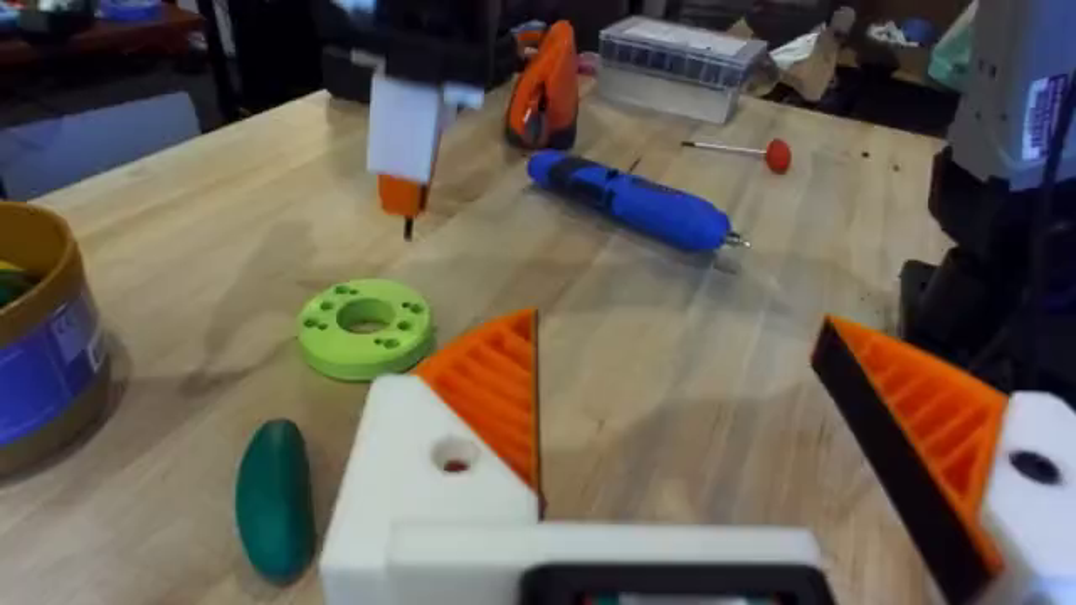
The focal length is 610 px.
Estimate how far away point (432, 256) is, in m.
0.51
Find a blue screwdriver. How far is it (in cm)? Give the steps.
Location: (651, 207)
Endpoints: (528, 162), (748, 245)
Size in pixels = √((748 - 528)² + (245 - 162)²) = 235 px
Actual size ≈ 22.4 cm
Depth = focal length × actual size / size in pixels = 610 × 22.4 / 235 = 58.1 cm
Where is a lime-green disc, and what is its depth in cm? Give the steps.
Location: (363, 320)
Endpoints: (302, 344), (429, 314)
Size in pixels = √((429 - 302)² + (344 - 314)²) = 130 px
Actual size ≈ 8.3 cm
Depth = focal length × actual size / size in pixels = 610 × 8.3 / 130 = 38.9 cm
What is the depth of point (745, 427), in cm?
38.5
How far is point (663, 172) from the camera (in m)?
0.68
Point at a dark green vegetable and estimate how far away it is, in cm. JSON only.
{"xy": [274, 510], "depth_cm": 28.3}
